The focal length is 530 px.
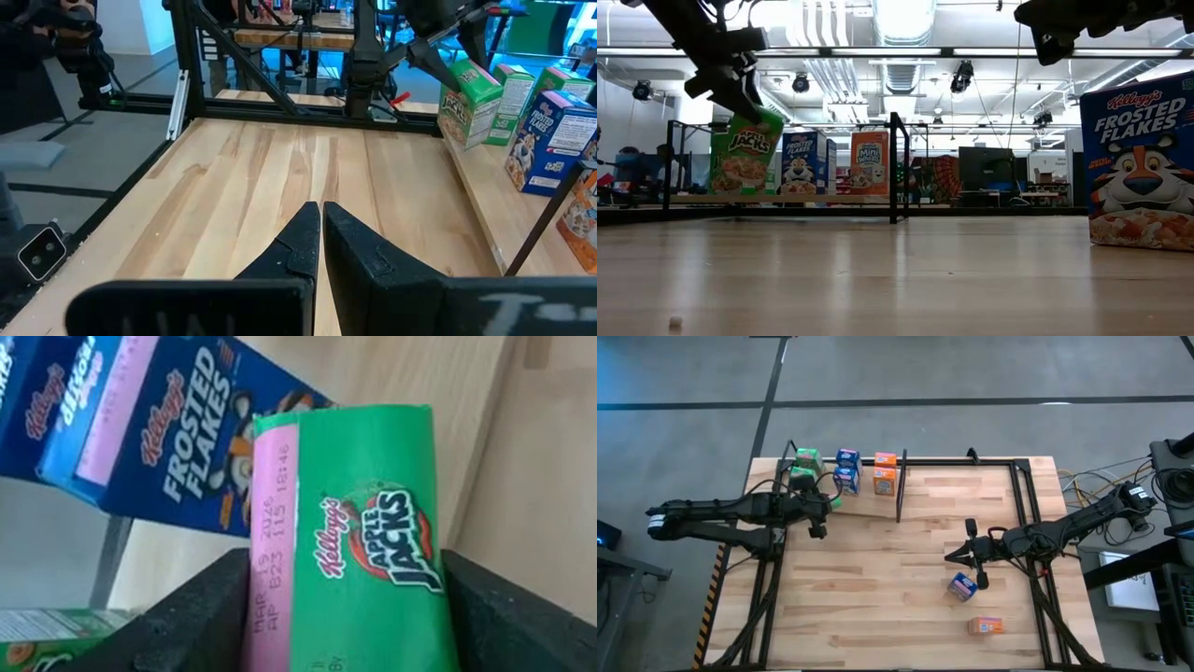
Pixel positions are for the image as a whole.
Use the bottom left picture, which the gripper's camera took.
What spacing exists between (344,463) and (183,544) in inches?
8.66

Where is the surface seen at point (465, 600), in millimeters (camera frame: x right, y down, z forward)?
(28, 16, 88)

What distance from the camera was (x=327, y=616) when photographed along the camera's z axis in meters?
0.086

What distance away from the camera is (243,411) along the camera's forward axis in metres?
0.201

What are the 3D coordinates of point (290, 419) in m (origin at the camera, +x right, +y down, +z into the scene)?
(-0.002, -0.018, 0.112)

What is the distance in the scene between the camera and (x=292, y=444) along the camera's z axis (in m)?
0.108

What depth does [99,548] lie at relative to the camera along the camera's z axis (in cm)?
173.7

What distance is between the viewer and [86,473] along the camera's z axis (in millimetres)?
164

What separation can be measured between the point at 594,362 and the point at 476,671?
8.52 inches

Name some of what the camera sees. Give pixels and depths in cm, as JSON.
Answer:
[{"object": "green cereal box", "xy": [363, 586], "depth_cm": 8.8}]

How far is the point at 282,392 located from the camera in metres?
0.215

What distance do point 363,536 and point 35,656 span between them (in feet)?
0.650

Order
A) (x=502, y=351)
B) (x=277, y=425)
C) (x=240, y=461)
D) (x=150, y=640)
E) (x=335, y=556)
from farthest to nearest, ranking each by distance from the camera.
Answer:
(x=502, y=351) > (x=240, y=461) > (x=277, y=425) > (x=335, y=556) > (x=150, y=640)

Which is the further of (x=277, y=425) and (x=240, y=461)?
(x=240, y=461)

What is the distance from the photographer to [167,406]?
171mm

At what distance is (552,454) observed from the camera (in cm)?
24.9

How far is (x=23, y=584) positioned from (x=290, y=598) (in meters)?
2.124

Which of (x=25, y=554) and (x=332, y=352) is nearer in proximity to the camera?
(x=332, y=352)
